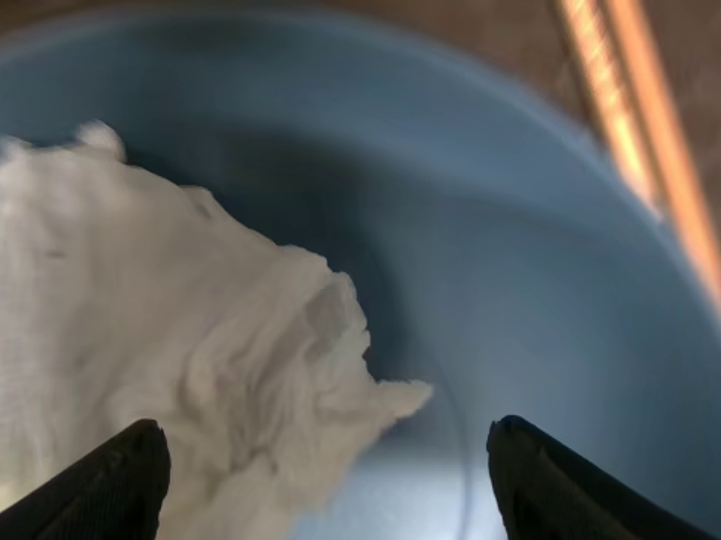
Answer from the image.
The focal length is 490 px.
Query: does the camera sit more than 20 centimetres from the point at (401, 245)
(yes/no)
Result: no
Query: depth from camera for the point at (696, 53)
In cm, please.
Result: about 14.7 centimetres
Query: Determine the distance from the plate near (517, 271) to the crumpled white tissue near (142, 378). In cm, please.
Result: about 8.6 centimetres
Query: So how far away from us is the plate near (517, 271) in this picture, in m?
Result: about 0.110 metres
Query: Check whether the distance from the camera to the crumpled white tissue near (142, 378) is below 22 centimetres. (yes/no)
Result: yes
